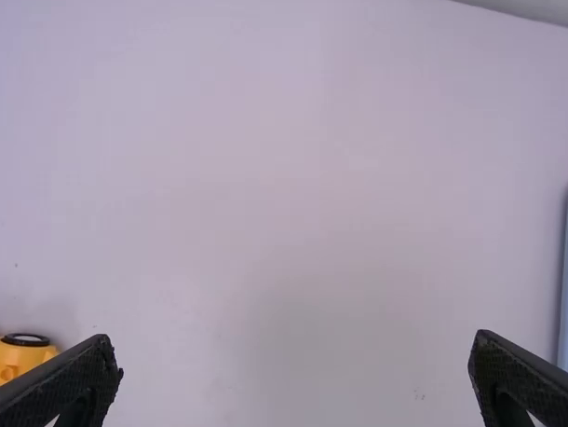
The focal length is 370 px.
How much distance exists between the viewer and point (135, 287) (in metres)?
0.269

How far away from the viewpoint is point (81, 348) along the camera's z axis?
0.083 meters

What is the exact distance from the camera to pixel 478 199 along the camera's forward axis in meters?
0.295

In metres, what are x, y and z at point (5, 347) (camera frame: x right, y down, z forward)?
(-0.175, 0.084, 0.229)

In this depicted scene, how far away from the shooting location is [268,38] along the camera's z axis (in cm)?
32.2

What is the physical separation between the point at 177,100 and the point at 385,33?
0.194 m

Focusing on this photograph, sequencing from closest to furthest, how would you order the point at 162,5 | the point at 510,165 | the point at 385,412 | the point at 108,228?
the point at 385,412 → the point at 108,228 → the point at 510,165 → the point at 162,5

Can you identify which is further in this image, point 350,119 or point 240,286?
point 350,119

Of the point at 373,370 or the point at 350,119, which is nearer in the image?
the point at 373,370

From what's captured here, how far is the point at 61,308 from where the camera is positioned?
0.865 ft

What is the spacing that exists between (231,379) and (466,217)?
22.0 cm

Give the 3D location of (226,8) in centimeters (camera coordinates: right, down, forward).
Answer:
(-5.1, -18.2, 32.7)

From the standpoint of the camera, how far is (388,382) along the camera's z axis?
0.261 metres

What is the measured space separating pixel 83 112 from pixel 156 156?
72mm

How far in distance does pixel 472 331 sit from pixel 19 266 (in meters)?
0.342

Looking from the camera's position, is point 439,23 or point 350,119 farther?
point 439,23

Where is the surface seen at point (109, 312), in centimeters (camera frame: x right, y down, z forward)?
(-12.6, 7.2, 26.4)

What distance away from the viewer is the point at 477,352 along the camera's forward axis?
3.53 inches

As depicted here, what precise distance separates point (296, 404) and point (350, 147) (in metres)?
0.200

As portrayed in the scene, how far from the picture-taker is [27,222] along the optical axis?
0.276 meters

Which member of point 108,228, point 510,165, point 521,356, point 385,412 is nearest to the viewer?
point 521,356

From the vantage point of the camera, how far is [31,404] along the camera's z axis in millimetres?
66

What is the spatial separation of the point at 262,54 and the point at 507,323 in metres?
0.295
